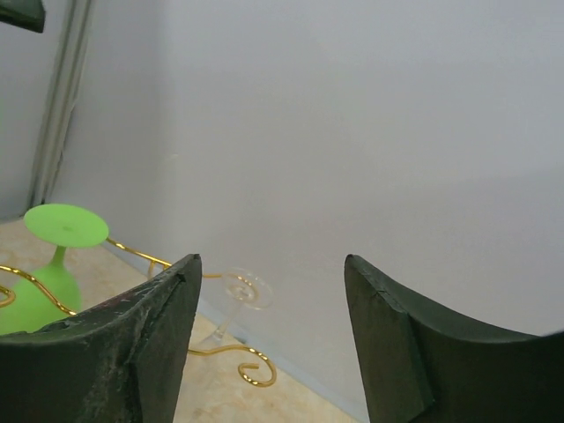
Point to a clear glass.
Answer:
(236,293)

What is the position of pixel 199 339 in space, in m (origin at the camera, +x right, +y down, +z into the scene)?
(-0.154, 0.234, 0.643)

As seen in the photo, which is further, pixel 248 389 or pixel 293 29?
pixel 248 389

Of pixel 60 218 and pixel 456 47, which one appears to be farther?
pixel 456 47

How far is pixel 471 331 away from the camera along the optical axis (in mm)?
70

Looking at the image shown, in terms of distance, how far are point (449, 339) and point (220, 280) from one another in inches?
26.54

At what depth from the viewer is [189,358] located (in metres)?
0.598

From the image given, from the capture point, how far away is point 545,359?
0.044 meters

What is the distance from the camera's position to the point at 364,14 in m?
0.502

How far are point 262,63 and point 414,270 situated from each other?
1.413ft

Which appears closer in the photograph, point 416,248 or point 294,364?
point 416,248

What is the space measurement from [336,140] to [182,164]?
0.987 ft

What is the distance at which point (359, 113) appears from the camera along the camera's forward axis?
54.6 cm

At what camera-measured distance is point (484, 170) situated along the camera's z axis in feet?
1.680

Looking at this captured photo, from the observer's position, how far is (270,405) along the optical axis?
1.938 ft

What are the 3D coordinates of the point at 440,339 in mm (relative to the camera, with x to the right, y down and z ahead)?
(30, 24, 66)

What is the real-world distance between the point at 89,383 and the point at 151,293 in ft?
0.124

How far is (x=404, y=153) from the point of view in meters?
0.541
